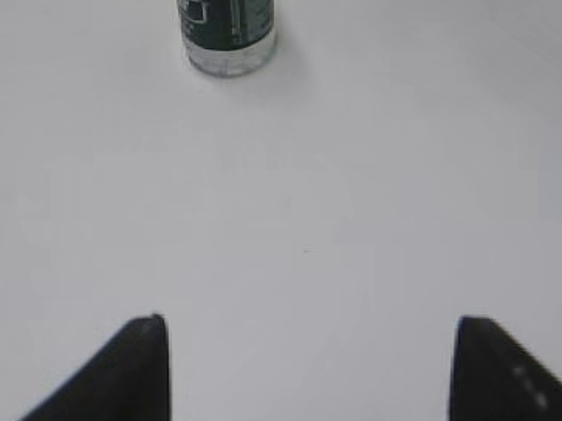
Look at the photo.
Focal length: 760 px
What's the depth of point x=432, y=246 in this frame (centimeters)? 39.9 cm
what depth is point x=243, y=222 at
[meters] 0.409 m
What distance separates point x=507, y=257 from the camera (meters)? 0.395 m
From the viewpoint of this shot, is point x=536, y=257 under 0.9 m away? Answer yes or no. yes
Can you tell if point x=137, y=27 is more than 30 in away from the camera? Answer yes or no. no
